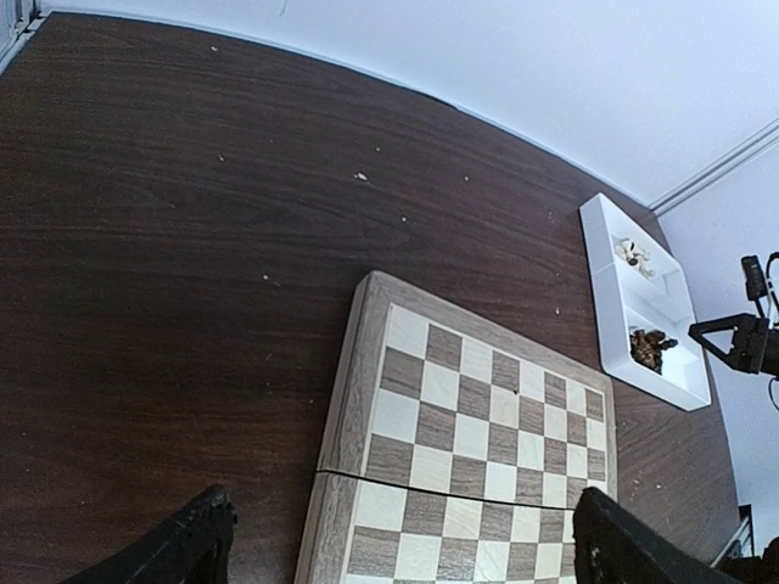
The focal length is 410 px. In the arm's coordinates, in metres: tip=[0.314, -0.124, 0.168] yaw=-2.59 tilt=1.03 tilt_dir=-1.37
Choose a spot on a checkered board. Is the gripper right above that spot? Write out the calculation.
Checkered board: pixel (469, 437)
Where the gripper would land: (272, 507)
Offset right in the picture ≈ 0.128 m
Offset up in the picture ≈ 0.054 m
Picture right, in the arm's axes = (cos(yaw), sin(yaw)) = (cos(-2.59), sin(-2.59)) = (-0.852, -0.524)
Picture up, in the arm's axes = (-sin(yaw), cos(yaw)) = (0.524, -0.852)
Move = offset right × picture right + offset up × picture up = 0.128 × (-0.852, -0.524) + 0.054 × (0.524, -0.852) = (-0.081, -0.113) m
Goal = tip + move = (0.314, -0.124) + (-0.081, -0.113) = (0.233, -0.237) m
Distance to move = √((-0.081)² + (-0.113)²) = 0.139 m
Lined up (within 0.02 m)? 0.139 ≥ 0.02, so no
